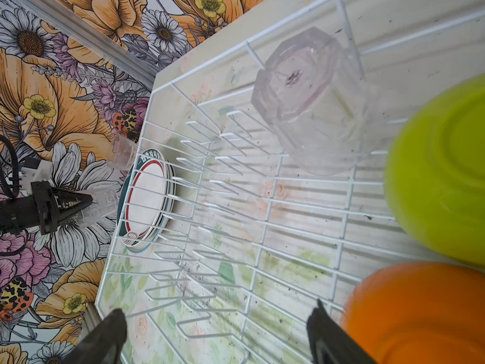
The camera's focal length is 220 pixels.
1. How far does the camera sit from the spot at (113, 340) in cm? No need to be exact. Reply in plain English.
Depth: 7 centimeters.
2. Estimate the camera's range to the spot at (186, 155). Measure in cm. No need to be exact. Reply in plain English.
The spot at (186, 155) sits about 45 centimeters away.
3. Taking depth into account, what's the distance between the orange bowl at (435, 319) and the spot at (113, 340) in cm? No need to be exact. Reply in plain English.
Straight line: 15 centimeters.
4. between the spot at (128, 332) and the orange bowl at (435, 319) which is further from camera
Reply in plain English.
The farther one is the spot at (128, 332).
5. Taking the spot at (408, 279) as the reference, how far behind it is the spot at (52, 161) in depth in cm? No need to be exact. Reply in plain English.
Depth difference is 40 centimeters.
